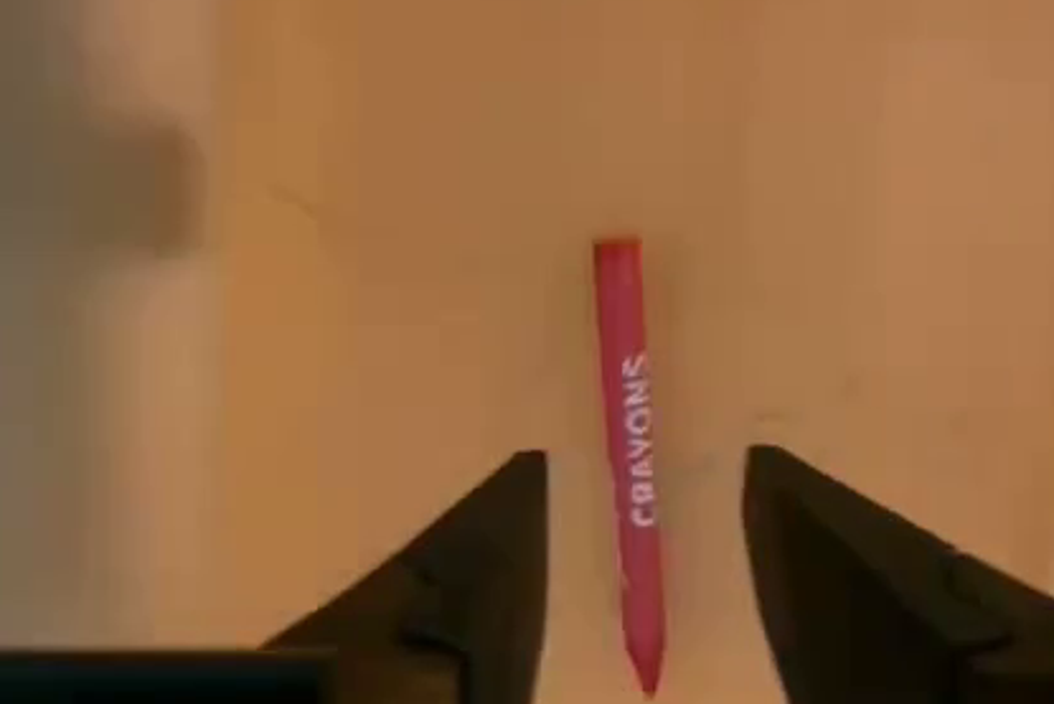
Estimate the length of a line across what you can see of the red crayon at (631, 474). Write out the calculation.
Actual span ≈ 8.2 cm
Edge pixels: (615, 239), (647, 695)
Span in the image = √((647 - 615)² + (695 - 239)²) = 457 px
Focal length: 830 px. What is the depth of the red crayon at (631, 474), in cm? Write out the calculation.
Depth = focal length · actual span / span in the image = 830 · 8.2 / 457 = 14.9 cm
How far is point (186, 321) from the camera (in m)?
0.148
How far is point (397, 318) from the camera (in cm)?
14.5
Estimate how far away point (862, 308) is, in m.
0.138
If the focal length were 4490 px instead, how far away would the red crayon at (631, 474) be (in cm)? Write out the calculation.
Depth = focal length · actual span / span in the image = 4490 · 8.2 / 457 = 80.6 cm
